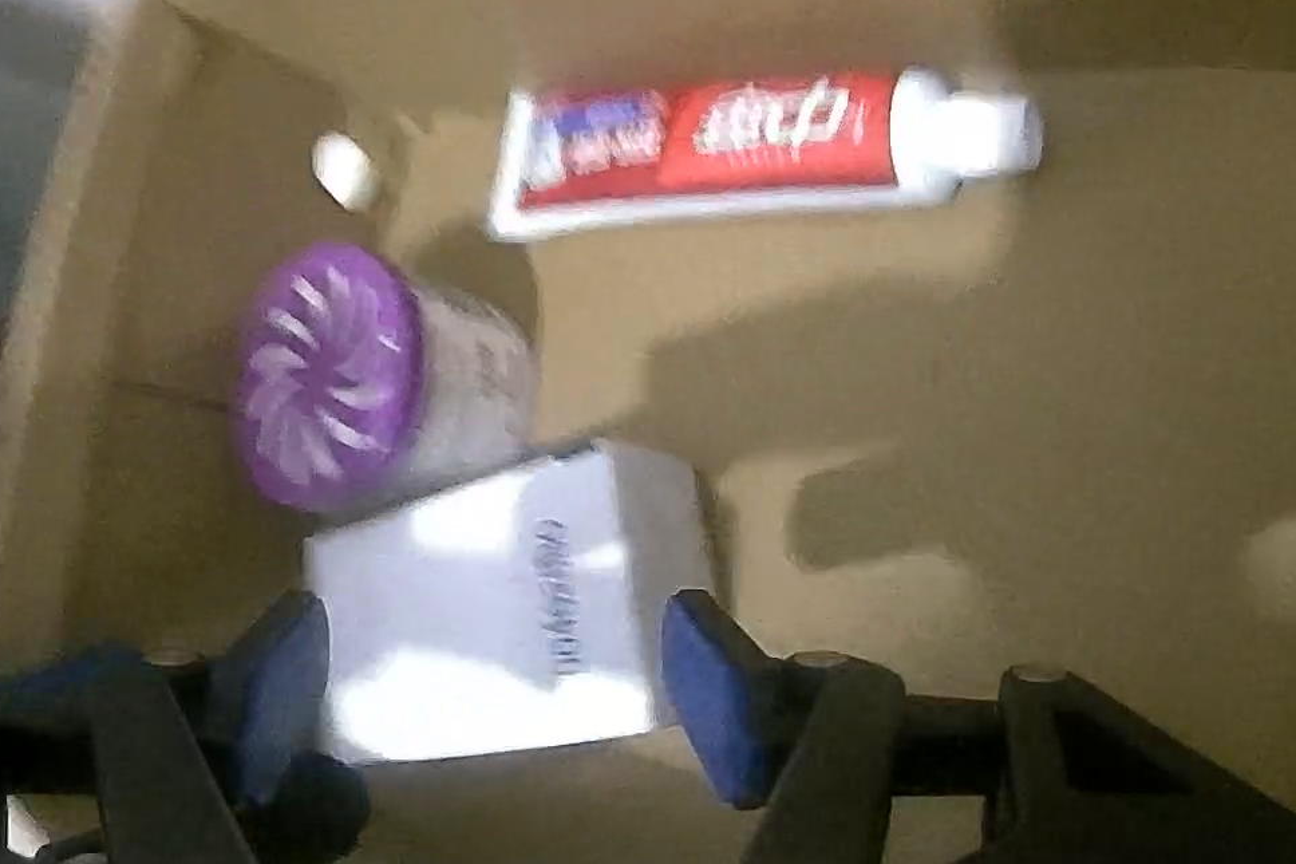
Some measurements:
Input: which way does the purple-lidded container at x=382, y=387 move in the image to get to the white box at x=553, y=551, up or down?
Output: down
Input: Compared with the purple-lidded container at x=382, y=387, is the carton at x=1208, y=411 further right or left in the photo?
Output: right
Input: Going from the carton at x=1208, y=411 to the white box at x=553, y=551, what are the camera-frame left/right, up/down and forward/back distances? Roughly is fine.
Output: left 13 centimetres; down 3 centimetres; forward 3 centimetres
